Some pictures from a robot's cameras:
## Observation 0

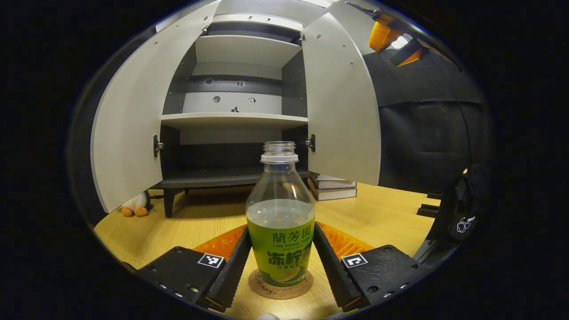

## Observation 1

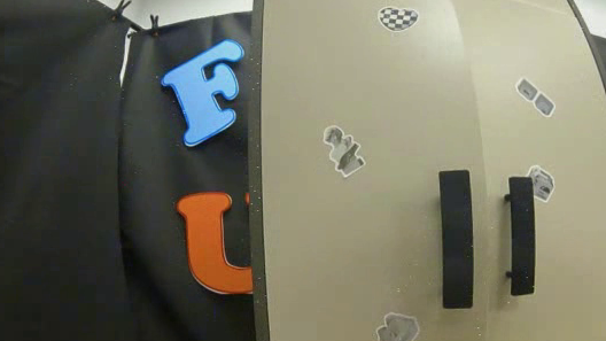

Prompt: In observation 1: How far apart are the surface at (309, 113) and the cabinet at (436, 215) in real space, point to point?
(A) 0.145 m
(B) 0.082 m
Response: A

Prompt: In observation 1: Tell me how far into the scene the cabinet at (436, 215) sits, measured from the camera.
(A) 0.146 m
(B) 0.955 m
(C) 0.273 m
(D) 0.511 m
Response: C

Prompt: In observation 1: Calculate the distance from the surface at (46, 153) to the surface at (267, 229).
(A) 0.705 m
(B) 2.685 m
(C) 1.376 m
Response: A

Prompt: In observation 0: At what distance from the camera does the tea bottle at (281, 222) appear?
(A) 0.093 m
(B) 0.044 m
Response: A

